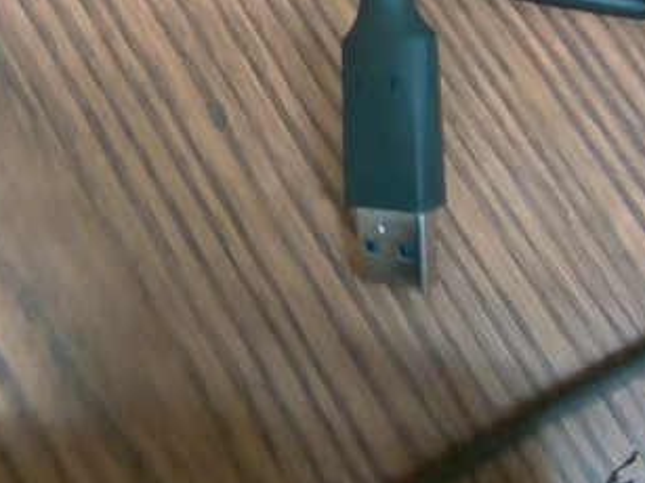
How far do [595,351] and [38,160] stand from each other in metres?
0.099

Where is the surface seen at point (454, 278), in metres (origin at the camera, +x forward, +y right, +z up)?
(0.117, 0.022, -0.006)

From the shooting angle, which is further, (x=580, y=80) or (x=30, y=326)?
(x=580, y=80)

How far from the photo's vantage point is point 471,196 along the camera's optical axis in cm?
12.1

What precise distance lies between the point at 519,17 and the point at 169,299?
8.2 centimetres

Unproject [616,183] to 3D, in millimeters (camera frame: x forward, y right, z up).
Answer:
(125, 52, 10)

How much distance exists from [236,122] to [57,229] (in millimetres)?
35

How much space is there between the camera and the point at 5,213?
109 millimetres

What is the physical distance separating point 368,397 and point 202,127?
5.3 cm

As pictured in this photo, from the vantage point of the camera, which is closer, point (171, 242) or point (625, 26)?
point (171, 242)

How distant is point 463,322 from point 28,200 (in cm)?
7.5

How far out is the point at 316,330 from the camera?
4.38 inches

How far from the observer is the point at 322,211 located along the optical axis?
116mm

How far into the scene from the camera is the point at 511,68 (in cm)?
12.7

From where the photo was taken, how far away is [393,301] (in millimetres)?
115

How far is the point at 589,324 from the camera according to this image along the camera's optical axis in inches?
4.67

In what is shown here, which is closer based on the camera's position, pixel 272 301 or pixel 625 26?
pixel 272 301

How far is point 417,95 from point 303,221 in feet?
0.090

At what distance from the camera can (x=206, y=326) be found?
109 millimetres

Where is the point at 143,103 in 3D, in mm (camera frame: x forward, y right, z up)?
(116, -31, 23)

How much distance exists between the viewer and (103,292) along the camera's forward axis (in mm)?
108
